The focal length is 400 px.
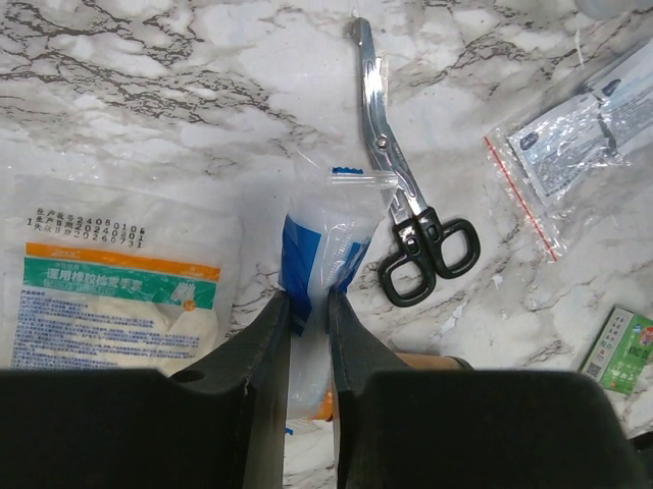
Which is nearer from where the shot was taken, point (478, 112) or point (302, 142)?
point (302, 142)

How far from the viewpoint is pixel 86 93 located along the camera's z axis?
16.2 cm

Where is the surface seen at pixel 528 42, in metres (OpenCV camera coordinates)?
(0.104, -0.109, 0.208)

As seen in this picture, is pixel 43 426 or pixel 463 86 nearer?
pixel 43 426

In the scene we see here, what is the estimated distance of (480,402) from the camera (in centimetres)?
3.2

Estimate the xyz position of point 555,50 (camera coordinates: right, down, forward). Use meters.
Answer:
(0.122, -0.108, 0.214)

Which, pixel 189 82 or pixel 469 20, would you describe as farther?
pixel 469 20

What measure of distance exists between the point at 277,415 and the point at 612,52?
26.3 cm

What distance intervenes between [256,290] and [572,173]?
7.71 inches

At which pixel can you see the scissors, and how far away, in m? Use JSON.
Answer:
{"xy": [408, 214], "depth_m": 0.214}

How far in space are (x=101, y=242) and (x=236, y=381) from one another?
13.9 centimetres

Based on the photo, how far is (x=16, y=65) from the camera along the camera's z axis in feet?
0.503

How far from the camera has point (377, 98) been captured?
193 millimetres

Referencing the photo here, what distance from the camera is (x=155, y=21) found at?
0.530ft

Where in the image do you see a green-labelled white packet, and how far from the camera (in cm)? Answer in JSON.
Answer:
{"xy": [112, 290], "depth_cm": 18.2}

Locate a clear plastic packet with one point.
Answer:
(324, 229)

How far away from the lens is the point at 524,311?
0.260m

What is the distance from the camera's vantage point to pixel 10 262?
17.1 cm

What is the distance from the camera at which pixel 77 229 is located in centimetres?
17.3

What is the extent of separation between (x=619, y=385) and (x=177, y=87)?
33.1cm
